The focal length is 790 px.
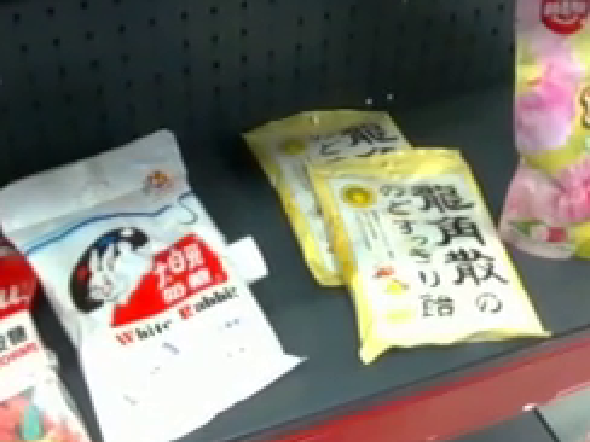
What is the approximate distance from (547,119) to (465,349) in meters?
0.163

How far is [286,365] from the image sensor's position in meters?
0.511

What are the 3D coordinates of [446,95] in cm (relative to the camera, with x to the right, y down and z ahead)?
(14.0, -11.4, 75.2)

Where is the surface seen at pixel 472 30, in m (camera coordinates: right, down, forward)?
(0.157, -0.167, 0.723)

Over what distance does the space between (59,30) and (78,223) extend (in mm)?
143

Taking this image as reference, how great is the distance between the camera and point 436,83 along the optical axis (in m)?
0.743

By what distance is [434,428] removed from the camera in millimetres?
527

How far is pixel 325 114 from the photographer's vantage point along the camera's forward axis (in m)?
0.701

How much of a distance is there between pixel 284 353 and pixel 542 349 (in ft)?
0.581

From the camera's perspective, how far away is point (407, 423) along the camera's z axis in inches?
20.33

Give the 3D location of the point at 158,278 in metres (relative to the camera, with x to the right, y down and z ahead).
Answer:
(-0.090, 0.039, 0.516)

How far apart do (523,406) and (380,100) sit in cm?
30.9

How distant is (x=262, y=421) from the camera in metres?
0.487

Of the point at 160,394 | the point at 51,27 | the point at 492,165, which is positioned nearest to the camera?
the point at 160,394

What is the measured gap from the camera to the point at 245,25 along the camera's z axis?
0.626 m

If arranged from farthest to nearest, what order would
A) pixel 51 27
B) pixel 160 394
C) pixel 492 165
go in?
pixel 492 165, pixel 51 27, pixel 160 394

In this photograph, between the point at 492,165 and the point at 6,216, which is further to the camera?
the point at 492,165

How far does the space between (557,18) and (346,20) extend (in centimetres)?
18.9

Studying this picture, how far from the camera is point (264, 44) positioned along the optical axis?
644 mm

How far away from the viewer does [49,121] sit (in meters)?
0.606

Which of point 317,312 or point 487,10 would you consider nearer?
point 317,312

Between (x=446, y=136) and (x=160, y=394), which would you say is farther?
(x=446, y=136)

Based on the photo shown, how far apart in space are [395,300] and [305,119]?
22.1 centimetres
